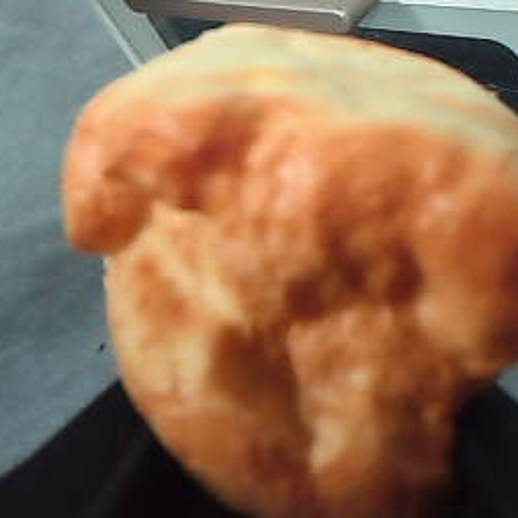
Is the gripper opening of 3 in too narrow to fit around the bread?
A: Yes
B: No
B
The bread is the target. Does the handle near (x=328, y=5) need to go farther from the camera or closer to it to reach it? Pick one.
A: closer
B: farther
A
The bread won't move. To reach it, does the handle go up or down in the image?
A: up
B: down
B
